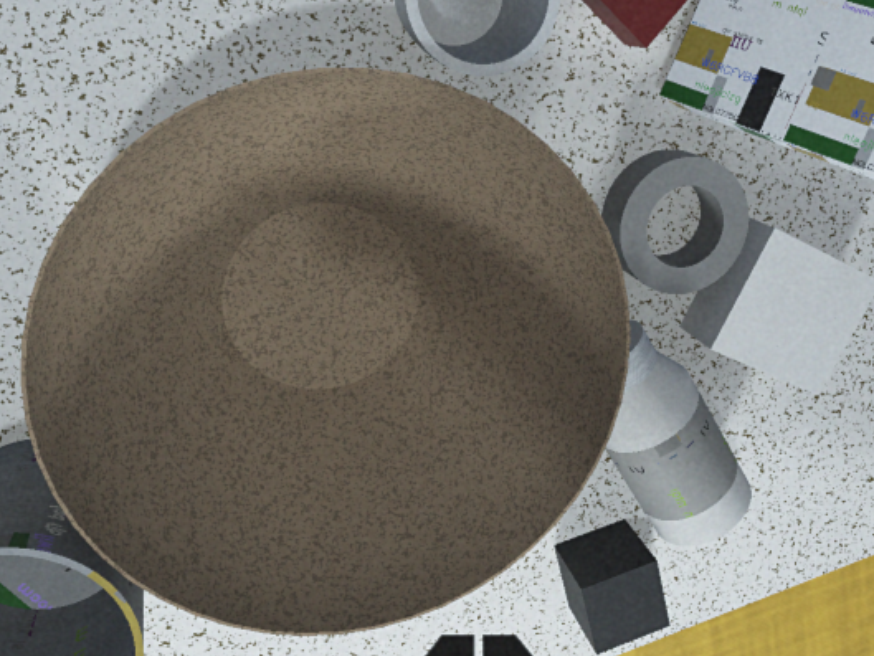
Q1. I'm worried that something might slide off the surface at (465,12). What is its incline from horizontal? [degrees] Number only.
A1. 0

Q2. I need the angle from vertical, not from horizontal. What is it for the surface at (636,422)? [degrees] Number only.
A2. 56

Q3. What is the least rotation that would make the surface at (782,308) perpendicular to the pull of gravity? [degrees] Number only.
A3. 0

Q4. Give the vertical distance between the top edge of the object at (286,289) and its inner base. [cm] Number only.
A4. 8

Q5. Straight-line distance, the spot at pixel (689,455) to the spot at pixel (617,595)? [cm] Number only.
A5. 7

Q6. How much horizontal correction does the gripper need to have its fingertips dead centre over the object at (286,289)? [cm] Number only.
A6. 2

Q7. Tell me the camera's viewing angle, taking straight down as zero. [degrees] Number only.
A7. 23

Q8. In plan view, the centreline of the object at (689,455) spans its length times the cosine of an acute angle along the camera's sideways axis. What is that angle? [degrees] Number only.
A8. 58

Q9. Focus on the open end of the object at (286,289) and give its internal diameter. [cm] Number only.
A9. 17

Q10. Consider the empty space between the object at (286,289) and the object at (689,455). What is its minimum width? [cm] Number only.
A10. 3

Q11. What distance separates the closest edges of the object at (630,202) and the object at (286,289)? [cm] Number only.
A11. 5

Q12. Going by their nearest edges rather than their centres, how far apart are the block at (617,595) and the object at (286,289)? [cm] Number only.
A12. 7

